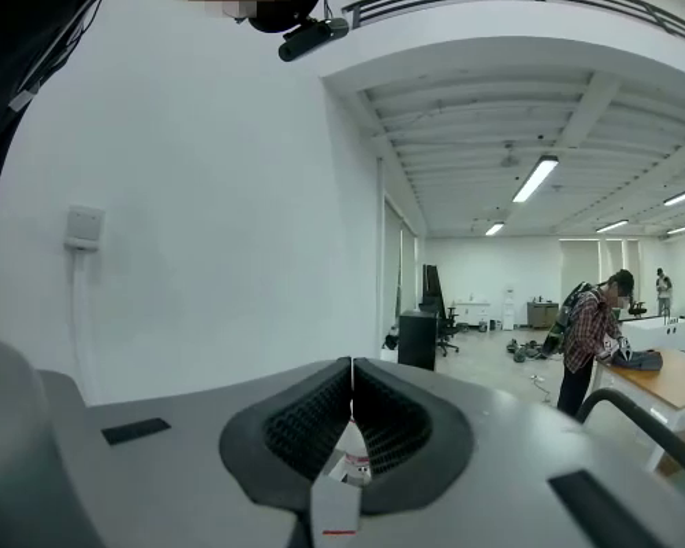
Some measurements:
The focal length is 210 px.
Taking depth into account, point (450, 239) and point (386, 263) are 3.06 m apart.
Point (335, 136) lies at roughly 1.16 m from the camera.
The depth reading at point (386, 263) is 2.94 m.
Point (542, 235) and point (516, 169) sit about 3.59 m from each other.
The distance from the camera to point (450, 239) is 4.95 m.
